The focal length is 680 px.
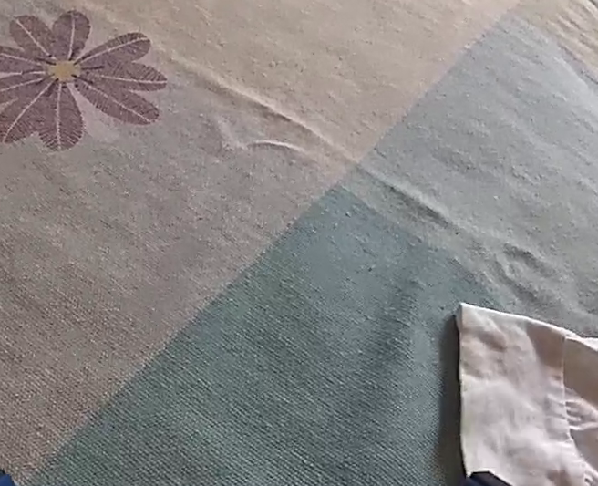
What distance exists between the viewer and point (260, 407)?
0.23 m

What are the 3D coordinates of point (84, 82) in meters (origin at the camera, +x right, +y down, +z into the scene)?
(-0.104, -0.081, 0.319)

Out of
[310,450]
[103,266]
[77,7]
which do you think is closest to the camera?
[310,450]

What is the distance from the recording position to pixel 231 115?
323 millimetres

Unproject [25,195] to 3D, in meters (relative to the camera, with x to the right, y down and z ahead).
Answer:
(-0.114, -0.022, 0.270)

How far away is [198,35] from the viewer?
0.36 m

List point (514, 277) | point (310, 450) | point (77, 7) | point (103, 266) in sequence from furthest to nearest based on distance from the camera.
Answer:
point (77, 7), point (514, 277), point (103, 266), point (310, 450)

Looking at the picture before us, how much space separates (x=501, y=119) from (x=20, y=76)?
25.7 cm

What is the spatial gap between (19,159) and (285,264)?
0.13m

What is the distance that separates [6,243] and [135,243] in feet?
0.17

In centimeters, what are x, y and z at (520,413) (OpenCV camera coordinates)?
(8.7, 6.4, 24.9)

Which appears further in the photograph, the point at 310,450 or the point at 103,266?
the point at 103,266

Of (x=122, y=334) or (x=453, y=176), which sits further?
(x=453, y=176)

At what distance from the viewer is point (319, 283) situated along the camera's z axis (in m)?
0.27

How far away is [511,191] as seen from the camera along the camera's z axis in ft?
1.09

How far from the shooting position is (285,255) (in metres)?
0.28

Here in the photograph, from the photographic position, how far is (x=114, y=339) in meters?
0.24

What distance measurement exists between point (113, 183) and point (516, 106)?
23.3 centimetres

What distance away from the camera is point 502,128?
0.36 metres

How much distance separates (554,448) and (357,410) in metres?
0.08

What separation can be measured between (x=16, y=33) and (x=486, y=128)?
25.8cm

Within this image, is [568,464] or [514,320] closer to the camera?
[568,464]

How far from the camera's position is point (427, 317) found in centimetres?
27.2
